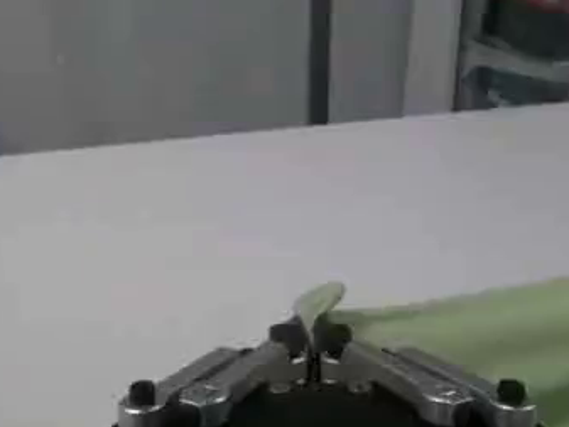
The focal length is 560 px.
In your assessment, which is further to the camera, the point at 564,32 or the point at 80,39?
the point at 80,39

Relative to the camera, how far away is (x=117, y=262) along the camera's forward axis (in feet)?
1.19

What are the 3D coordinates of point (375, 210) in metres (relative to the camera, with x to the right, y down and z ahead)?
(0.070, -0.003, 0.429)

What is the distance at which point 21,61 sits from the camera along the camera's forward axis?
1.44 m

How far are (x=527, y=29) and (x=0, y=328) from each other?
1.24 meters

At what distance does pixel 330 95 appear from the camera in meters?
1.73

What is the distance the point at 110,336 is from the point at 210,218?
0.14 metres

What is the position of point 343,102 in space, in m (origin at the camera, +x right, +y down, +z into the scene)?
(0.184, -0.350, 1.746)

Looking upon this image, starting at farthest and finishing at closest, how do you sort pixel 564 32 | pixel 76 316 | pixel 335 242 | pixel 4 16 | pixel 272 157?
pixel 4 16 → pixel 564 32 → pixel 272 157 → pixel 335 242 → pixel 76 316

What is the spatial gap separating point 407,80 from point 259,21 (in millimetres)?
505

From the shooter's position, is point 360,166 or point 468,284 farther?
point 360,166

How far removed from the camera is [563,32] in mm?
1111

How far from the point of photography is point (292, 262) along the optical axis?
0.36m

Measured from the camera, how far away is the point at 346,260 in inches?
14.36

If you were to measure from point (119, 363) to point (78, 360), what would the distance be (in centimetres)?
2.1

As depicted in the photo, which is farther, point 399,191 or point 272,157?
point 272,157

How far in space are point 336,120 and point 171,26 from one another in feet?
1.92

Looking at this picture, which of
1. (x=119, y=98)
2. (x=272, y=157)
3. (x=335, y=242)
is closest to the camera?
(x=335, y=242)

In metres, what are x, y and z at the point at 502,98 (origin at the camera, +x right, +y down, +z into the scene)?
(0.519, -0.274, 1.327)

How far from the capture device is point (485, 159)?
1.707ft

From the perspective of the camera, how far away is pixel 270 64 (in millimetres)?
1637

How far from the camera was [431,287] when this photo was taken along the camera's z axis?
33.9cm

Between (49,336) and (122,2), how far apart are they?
134.7 centimetres
